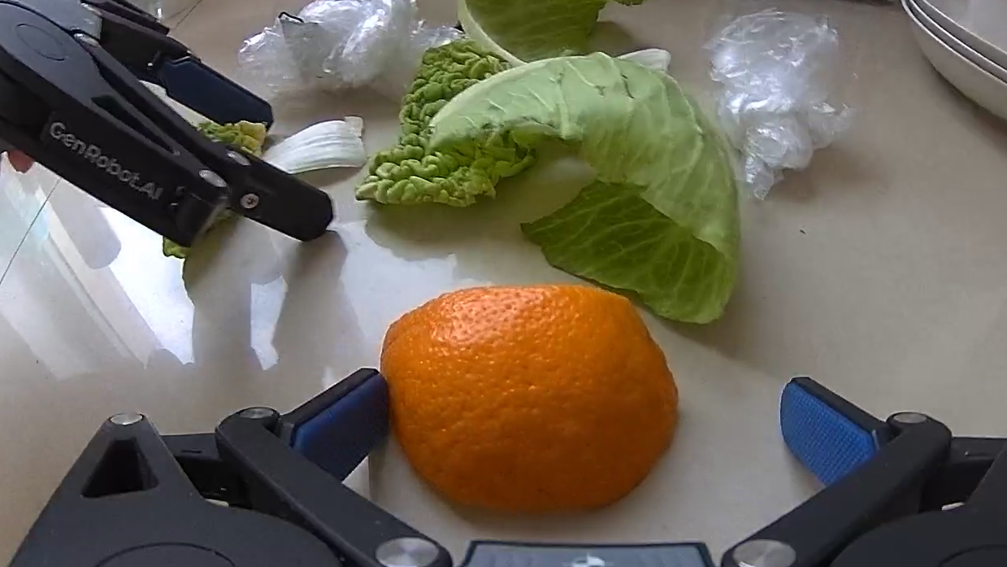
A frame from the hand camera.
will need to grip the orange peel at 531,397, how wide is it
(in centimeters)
about 7.0 centimeters
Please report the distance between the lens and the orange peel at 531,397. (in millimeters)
about 126 millimeters
